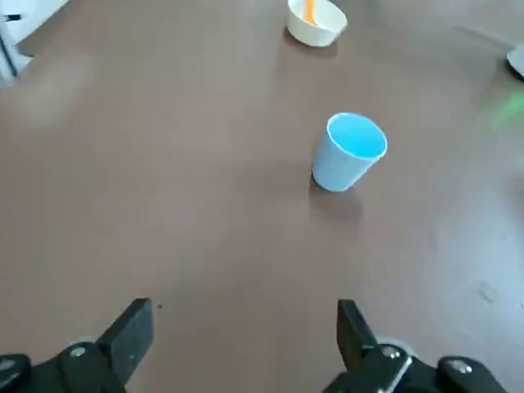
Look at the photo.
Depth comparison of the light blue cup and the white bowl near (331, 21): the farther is the white bowl.
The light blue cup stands 8.6 cm high.
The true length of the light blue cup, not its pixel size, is 10.0 cm.
